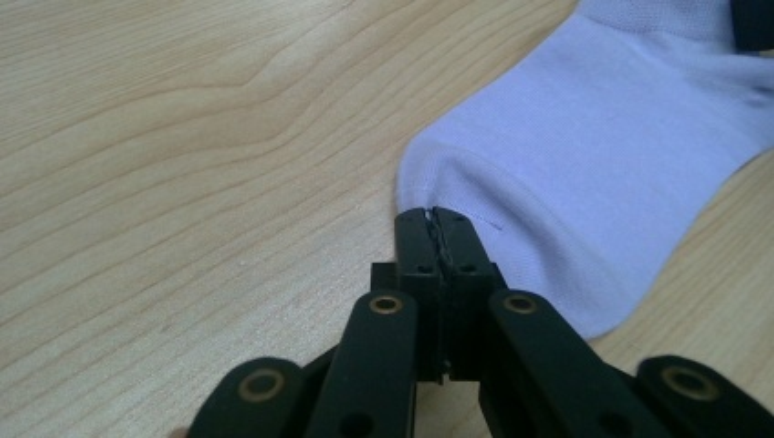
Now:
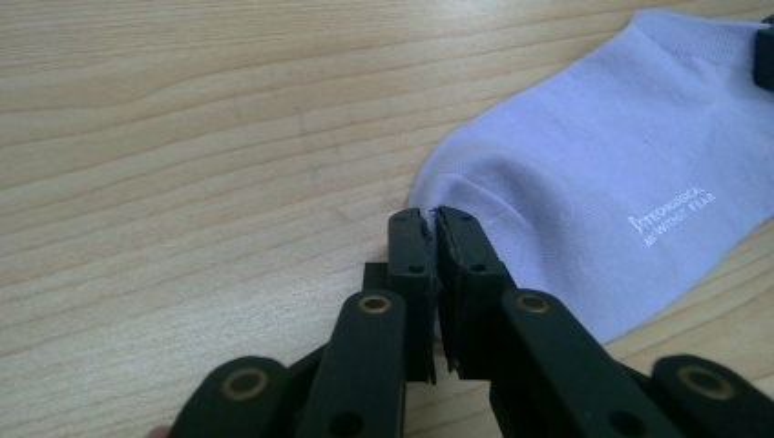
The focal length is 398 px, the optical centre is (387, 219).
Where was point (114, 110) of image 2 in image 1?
out of view
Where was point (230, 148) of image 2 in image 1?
out of view
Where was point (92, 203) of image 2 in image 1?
out of view
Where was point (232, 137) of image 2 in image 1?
out of view
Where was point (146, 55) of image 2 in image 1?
out of view
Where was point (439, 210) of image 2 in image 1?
on the gripper
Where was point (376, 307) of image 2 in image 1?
on the gripper
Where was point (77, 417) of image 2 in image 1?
out of view
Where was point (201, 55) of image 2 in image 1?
out of view
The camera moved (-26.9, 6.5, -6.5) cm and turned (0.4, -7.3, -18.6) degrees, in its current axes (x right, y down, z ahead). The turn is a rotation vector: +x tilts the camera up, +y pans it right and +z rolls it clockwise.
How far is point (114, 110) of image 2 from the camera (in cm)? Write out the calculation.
Match in image 1: out of view, so can't triangulate
Depth by eye ≈ 12.0 cm
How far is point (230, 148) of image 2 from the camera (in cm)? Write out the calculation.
Match in image 1: out of view, so can't triangulate
Depth by eye ≈ 12.0 cm
